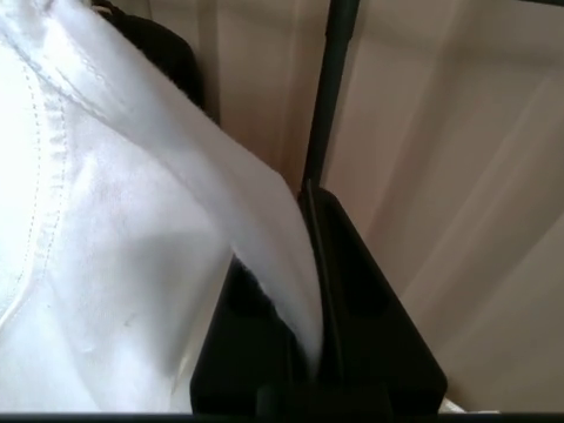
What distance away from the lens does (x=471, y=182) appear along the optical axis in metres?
0.65

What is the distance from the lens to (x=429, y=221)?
73.9cm

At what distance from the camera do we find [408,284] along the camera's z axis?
0.89 meters

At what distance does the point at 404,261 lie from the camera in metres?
0.84

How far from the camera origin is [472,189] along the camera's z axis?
2.165ft

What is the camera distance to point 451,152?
0.62 metres

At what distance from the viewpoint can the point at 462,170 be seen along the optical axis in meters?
0.64
